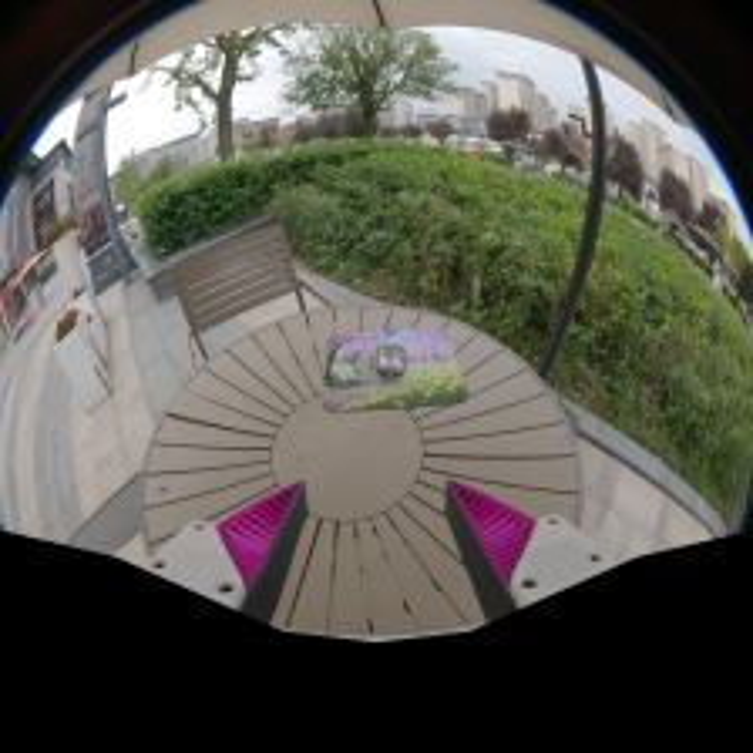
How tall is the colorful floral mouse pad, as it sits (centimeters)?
Approximately 2.9 centimeters
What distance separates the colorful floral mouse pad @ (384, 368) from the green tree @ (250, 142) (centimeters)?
Approximately 571.7 centimeters
